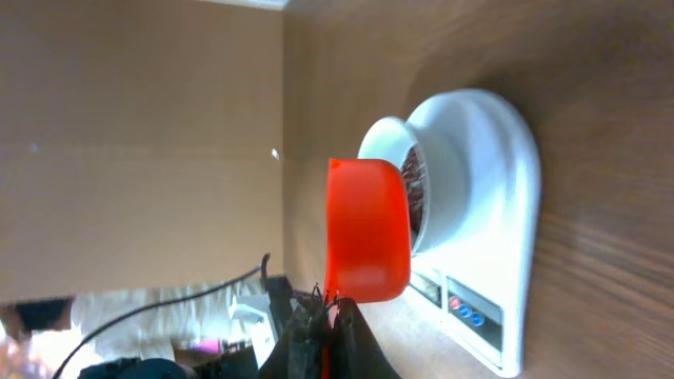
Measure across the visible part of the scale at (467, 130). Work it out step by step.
Physical size ≈ 19.8 cm
Edges: (426, 101), (523, 329)
Size in pixels = √((523 − 426)² + (329 − 101)²) = 248 px
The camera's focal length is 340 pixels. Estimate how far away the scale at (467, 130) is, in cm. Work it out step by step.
Distance from the camera = focal length × physical size ÷ size in pixels = 340 × 19.8 ÷ 248 = 27.1 cm
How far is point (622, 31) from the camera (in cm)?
19.3
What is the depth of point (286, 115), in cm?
100.5
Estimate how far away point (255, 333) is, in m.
0.296
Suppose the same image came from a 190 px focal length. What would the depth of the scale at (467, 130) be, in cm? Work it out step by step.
Distance from the camera = focal length × physical size ÷ size in pixels = 190 × 19.8 ÷ 248 = 15.2 cm
